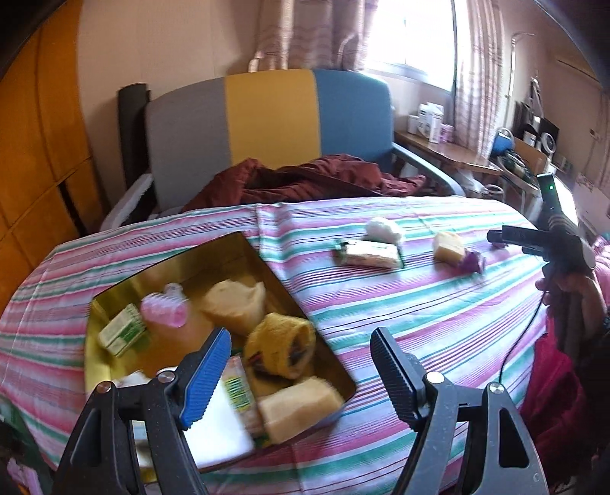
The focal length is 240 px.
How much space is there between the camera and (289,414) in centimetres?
14.1

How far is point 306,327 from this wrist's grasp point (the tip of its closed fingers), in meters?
0.080

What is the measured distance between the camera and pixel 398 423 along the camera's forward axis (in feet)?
0.608

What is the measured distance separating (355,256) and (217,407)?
27.8 cm

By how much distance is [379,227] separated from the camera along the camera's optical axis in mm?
395

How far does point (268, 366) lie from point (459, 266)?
0.368 meters

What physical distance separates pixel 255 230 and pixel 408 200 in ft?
1.276

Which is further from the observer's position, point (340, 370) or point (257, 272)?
point (257, 272)

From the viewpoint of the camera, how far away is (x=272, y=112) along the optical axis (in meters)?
0.802

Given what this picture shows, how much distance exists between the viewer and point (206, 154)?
0.838 meters

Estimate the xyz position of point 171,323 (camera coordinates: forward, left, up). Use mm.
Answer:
(263, 165, -74)

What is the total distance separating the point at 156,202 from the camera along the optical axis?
0.909 metres

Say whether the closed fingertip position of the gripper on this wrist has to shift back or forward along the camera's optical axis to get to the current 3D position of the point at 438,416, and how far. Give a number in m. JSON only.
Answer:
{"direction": "back", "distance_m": 0.080}

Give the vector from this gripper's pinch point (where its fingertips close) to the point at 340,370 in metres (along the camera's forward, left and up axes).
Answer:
(0.063, -0.037, -0.059)

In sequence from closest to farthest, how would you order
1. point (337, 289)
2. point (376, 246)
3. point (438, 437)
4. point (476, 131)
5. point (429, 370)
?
point (438, 437), point (429, 370), point (337, 289), point (376, 246), point (476, 131)

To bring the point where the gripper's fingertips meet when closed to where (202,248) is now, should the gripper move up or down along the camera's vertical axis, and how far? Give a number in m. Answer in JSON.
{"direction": "up", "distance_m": 0.061}

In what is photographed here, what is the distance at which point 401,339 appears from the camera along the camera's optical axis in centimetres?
26.3

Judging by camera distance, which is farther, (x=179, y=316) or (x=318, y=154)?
(x=318, y=154)

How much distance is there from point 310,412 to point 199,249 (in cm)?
26.9

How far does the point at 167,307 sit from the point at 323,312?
202mm

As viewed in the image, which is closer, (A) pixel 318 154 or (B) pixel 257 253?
(B) pixel 257 253

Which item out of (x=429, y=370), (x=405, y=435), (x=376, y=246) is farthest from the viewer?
(x=376, y=246)

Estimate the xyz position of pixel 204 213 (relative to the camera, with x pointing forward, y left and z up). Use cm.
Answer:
(49.2, 21.5, 11.9)

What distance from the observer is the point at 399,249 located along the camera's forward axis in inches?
15.16

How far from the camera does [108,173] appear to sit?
95.7 cm

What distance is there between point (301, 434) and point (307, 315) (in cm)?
11.8

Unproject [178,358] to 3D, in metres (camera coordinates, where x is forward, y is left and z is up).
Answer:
(0.249, 0.151, -0.115)
